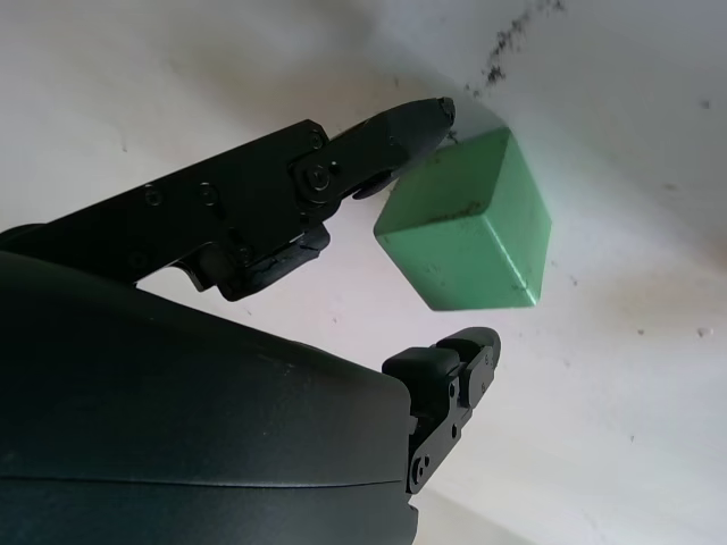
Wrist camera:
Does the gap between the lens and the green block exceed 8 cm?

Yes.

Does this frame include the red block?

No.

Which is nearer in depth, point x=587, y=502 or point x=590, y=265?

Point x=590, y=265.

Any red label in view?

No.

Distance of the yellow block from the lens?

Can't see any yellow block.

